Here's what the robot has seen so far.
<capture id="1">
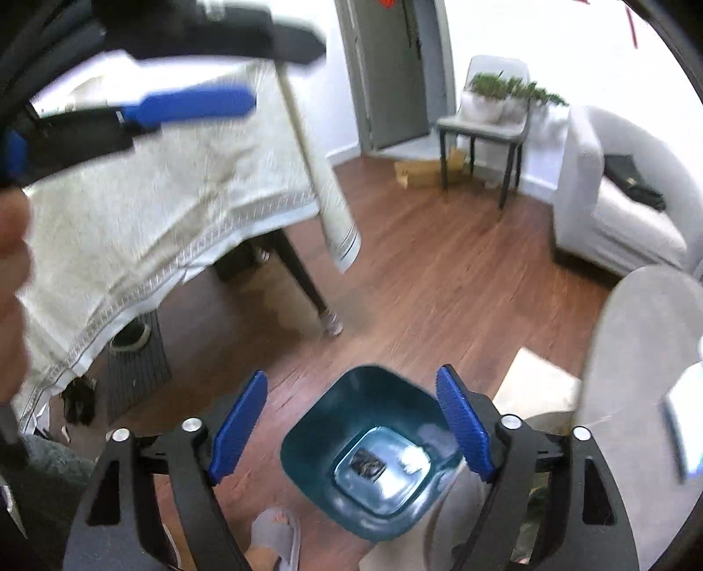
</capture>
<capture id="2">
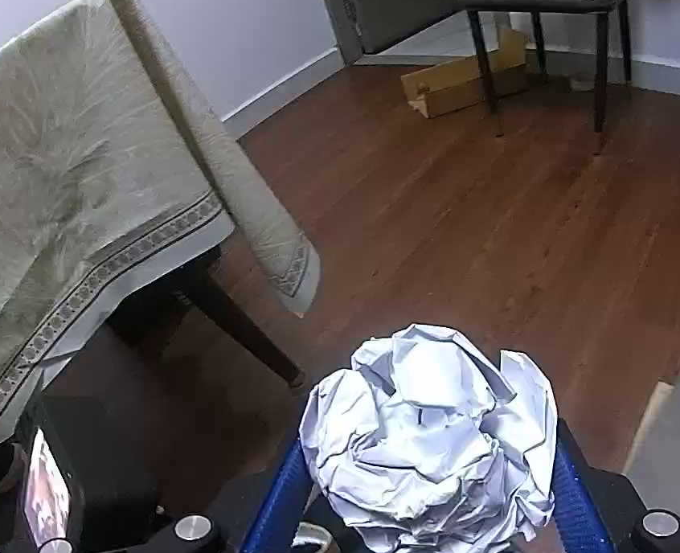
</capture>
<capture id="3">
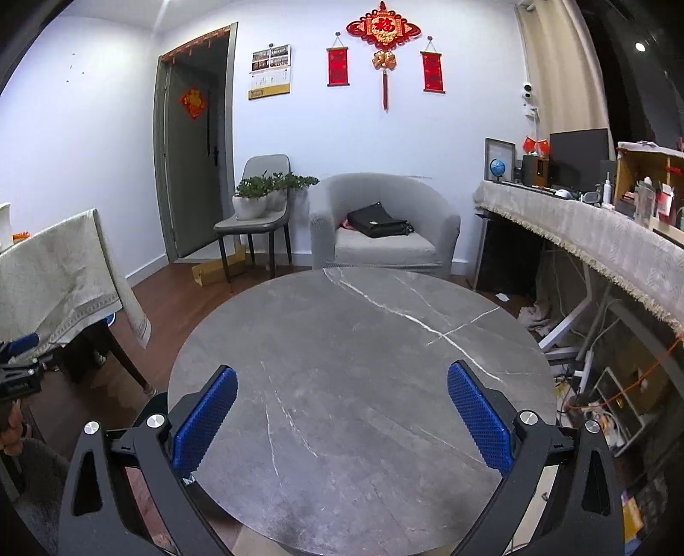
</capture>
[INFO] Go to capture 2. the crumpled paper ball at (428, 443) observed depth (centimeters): 9.2
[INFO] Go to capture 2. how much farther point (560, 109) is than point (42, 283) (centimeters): 91.7
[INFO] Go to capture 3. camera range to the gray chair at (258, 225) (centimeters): 135.6
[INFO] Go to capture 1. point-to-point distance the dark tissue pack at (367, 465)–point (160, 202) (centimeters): 63.4
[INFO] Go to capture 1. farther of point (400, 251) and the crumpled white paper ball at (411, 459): point (400, 251)
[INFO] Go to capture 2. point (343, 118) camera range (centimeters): 171.5
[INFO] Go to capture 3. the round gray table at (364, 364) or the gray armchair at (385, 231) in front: round gray table
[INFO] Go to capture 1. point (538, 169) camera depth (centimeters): 113.7
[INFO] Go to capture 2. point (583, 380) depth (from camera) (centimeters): 70.7
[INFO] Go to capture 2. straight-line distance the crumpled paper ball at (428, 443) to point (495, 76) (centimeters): 156.4
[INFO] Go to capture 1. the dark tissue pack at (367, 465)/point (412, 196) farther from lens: point (412, 196)
